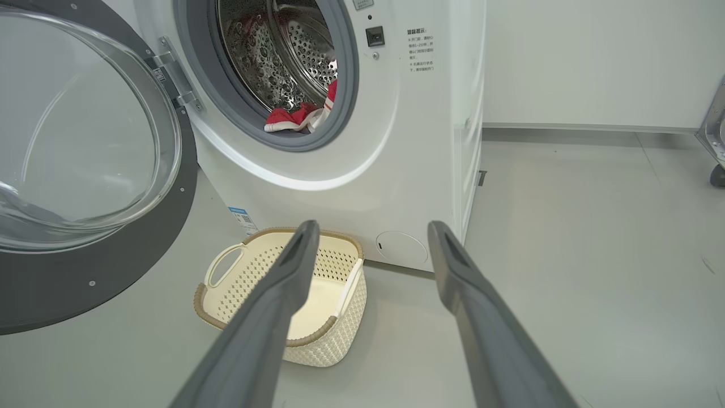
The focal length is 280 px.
the basket located at 320,304 observed depth ... 25 inches.
the clothes located at 295,118–the basket located at 320,304 distance ... 16 inches.
the spot at pixel 589,27 to the spot at pixel 417,98 dist ... 26 inches.
depth of the spot at pixel 489,21 ... 30 inches.
farther object (the spot at pixel 589,27 | the clothes located at 295,118) ... The spot at pixel 589,27.
farther from viewpoint the spot at pixel 417,98 vs the spot at pixel 421,304 ... The spot at pixel 421,304.
the spot at pixel 477,202 depth ... 31 inches.
the spot at pixel 434,29 distance from lens ... 12 inches.
